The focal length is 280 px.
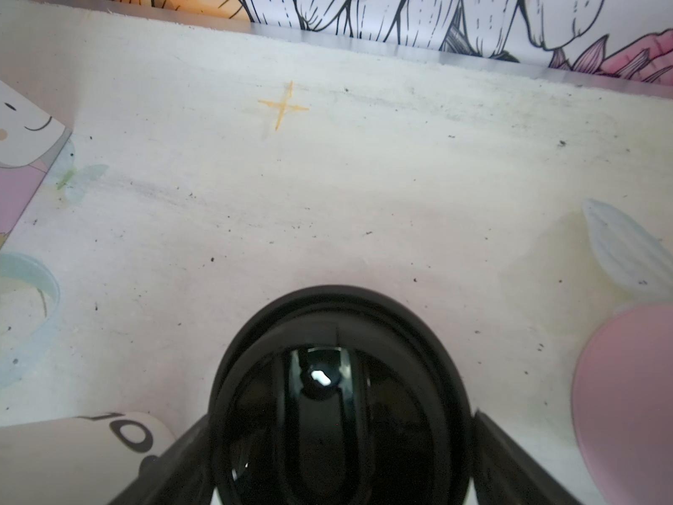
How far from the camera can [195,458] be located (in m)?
0.075

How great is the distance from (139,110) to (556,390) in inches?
12.10

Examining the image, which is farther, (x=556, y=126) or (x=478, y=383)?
(x=556, y=126)

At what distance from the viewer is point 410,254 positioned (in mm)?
162

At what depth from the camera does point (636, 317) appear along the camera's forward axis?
0.429 feet

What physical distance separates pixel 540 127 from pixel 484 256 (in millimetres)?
92

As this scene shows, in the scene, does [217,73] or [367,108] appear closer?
[367,108]

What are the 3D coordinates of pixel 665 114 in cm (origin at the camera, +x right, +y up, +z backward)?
(20.6, 8.1, -17.5)

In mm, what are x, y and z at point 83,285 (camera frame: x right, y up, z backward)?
(-153, -19, -175)

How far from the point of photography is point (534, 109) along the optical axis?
0.603 ft

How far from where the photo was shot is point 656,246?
0.151 m

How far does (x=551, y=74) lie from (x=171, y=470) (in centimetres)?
27.5

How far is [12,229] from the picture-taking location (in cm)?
18.9

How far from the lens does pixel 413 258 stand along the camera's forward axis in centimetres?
16.1

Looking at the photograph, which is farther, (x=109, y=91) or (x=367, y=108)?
(x=109, y=91)

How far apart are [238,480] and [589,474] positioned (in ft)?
0.496

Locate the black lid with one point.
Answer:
(342, 376)

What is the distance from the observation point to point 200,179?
19.1 cm
